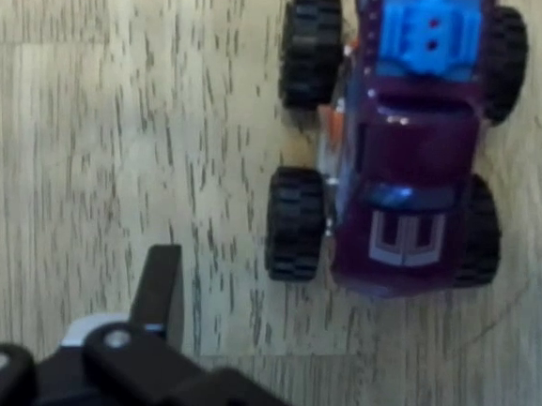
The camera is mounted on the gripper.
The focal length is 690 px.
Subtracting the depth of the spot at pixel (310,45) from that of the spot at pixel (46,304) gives 3.2 centimeters.
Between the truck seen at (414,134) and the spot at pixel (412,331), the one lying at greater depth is the spot at pixel (412,331).
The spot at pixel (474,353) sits 18.7 centimeters from the camera.
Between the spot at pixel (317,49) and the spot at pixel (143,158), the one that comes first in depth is the spot at pixel (317,49).
